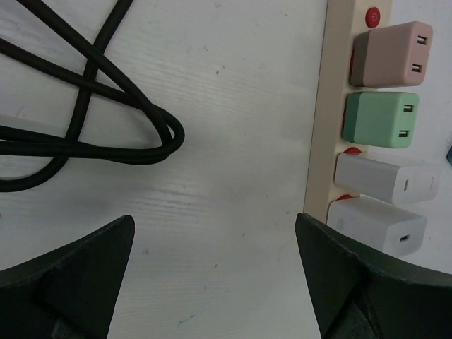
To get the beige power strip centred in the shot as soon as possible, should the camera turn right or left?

Right.

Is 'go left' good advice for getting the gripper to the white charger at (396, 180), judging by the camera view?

No.

